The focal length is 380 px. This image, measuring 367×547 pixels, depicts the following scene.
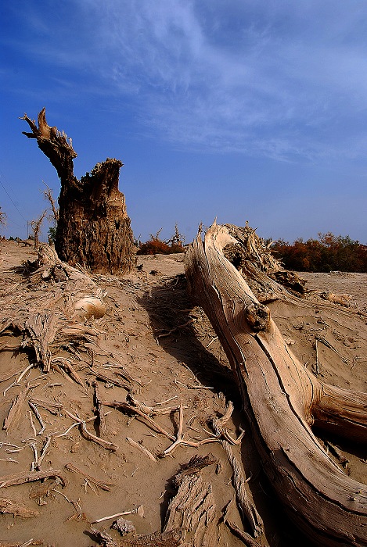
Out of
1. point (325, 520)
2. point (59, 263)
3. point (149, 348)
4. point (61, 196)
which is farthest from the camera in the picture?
point (61, 196)

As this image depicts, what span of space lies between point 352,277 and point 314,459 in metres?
8.27

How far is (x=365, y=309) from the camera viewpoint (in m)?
5.84

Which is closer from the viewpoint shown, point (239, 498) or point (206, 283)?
point (239, 498)

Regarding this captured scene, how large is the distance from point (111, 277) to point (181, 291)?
108cm

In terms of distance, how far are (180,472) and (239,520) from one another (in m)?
0.45

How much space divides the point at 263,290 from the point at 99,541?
147 inches

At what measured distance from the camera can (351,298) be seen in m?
6.61

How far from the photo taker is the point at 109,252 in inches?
235

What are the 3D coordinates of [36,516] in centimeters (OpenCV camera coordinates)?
(-81, 134, 211)

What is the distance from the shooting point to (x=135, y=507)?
87.6 inches

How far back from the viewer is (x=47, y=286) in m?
4.30

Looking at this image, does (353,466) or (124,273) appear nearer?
(353,466)

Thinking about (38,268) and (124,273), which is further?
(124,273)

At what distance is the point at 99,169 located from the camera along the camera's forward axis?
226 inches

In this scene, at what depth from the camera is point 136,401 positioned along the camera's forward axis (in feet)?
9.81

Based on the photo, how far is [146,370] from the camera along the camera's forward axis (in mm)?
3549

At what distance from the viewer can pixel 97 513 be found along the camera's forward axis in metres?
2.16

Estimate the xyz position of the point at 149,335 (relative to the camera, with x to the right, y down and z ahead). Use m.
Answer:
(-0.38, 0.69, 4.23)

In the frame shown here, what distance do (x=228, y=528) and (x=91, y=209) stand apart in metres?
4.83

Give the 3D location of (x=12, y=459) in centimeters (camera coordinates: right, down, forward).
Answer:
(-107, 117, 239)

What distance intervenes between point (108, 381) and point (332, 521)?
188cm

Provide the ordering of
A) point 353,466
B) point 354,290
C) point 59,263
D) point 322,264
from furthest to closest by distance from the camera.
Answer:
point 322,264 → point 354,290 → point 59,263 → point 353,466
